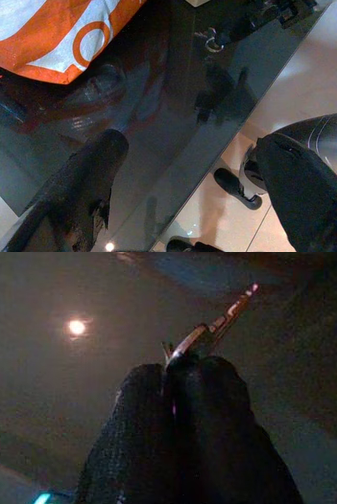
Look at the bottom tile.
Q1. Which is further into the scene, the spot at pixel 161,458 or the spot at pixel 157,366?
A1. spot at pixel 157,366

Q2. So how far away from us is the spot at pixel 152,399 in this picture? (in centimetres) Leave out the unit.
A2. 7.7

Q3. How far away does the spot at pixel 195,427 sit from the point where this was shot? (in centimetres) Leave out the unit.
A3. 7.4

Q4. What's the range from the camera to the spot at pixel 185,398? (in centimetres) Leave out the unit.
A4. 8.0

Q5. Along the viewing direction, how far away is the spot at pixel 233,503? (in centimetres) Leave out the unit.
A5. 6.4

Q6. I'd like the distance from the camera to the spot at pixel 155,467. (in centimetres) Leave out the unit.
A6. 6.4

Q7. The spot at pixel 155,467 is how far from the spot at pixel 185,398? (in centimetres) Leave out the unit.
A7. 2.0

